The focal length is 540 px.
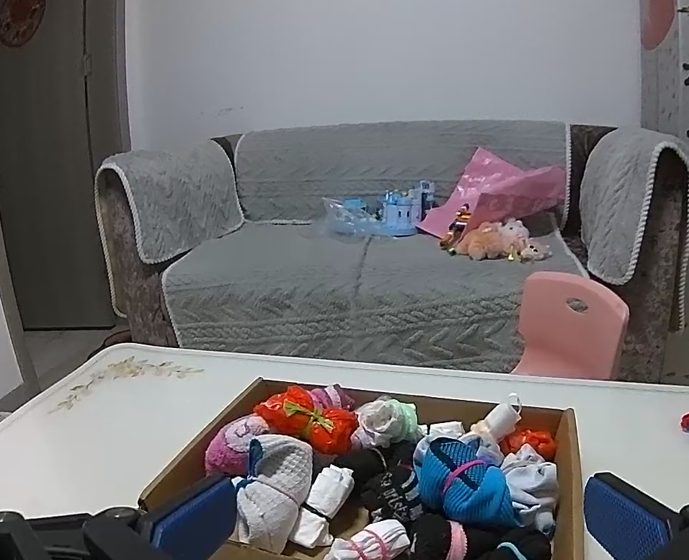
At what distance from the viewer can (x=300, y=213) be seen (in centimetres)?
188.1

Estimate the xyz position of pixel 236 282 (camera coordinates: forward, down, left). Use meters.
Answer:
(1.434, 0.002, 0.294)

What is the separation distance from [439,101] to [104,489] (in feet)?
5.46

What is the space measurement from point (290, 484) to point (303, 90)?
177.1 cm

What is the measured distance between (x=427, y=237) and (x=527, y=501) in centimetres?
124.1

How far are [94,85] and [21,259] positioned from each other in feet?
3.01

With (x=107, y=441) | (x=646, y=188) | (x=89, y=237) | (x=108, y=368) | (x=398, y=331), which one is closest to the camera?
(x=107, y=441)

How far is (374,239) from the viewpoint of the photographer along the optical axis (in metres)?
1.59

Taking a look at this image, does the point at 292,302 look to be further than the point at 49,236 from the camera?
No

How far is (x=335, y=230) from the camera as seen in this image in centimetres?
163.7

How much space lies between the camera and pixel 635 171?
3.398 feet

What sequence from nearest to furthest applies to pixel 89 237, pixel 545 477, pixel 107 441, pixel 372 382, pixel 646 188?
pixel 545 477 → pixel 107 441 → pixel 372 382 → pixel 646 188 → pixel 89 237

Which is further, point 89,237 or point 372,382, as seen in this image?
point 89,237

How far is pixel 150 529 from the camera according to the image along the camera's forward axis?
89 millimetres

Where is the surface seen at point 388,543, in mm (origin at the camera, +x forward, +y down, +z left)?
(337, 181, -27)

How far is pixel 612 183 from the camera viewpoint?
1.10m

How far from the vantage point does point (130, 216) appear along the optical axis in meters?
1.47

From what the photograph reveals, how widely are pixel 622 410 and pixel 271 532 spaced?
402mm

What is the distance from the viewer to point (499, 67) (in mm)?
1702

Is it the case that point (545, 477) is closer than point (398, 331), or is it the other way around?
point (545, 477)

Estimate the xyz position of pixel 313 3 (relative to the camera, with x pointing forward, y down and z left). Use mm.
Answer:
(1818, -1042, 141)

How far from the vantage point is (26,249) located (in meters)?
2.28

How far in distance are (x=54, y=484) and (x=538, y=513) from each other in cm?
46.8
